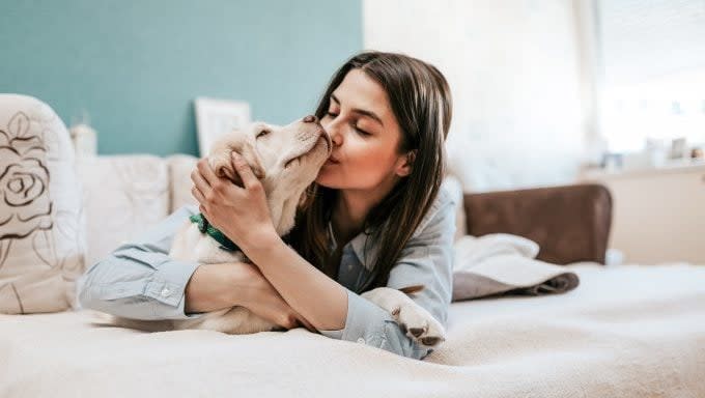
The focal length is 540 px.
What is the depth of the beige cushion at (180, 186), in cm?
185.9
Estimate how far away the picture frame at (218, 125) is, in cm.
236.3
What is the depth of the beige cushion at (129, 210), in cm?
170.8
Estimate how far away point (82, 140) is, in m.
1.905
